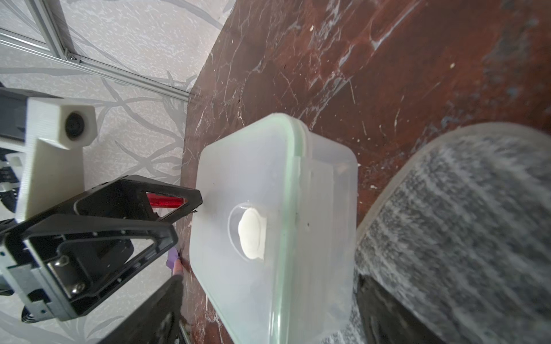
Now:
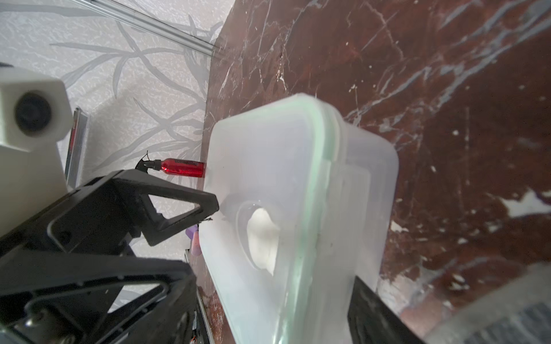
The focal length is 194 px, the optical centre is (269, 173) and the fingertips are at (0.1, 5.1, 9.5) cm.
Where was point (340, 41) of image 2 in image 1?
[271, 94]
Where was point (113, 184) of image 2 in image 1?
[120, 183]
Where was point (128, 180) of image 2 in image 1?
[132, 180]
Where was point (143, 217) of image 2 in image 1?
[141, 211]
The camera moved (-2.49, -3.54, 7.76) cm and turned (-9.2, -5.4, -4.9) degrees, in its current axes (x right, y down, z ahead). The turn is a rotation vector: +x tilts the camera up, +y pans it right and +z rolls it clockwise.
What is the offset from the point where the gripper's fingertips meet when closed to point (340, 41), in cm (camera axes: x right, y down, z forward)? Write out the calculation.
Same point in image 1: (271, 94)
Lens distortion: small
Without the rotation = (271, 94) rotated by (9.2, 5.4, 4.9) degrees = (299, 55)
Disparity in x = 299 − 340 = -41 px
Pixels from centre = 299 − 269 = 30 px
Depth = (focal length × move right − pixels from centre × move ahead) ÷ disparity = (194 × (-2.49) − 30 × 7.76) ÷ (-41) = (-483.06 − 232.8) ÷ (-41) = -715.86 ÷ (-41) = 17.5 cm
Right of the camera ≈ 6.5 cm
Down from the camera ≈ -11.1 cm
From the fingertips = (right, down, depth) − fingertips = (6.5, -11.1, 17.5) − (0.1, 5.1, 9.5) = (6.4, -16.2, 8.0) cm
If I closed now, would that point be between the fingertips? no
